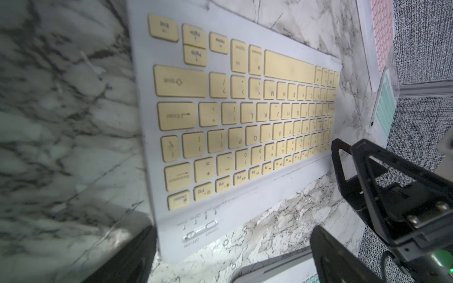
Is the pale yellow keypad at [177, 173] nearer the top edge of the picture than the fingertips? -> yes
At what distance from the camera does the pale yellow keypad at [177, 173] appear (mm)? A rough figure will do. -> 95
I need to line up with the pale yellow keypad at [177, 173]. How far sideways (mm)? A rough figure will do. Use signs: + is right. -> -33
